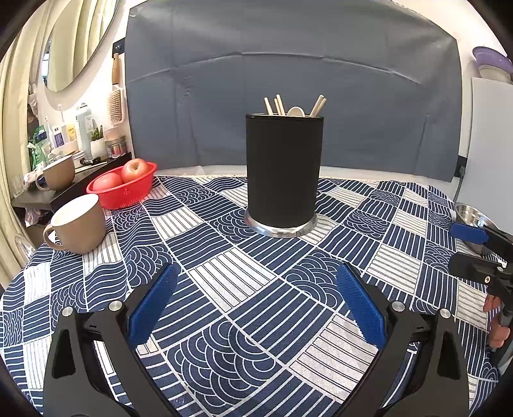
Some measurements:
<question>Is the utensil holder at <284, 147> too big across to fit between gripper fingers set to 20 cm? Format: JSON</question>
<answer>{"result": false}</answer>
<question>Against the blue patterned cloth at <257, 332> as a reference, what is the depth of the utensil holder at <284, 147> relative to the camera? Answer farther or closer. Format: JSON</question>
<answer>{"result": "farther"}</answer>
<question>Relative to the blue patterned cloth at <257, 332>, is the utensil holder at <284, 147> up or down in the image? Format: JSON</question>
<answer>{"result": "up"}</answer>
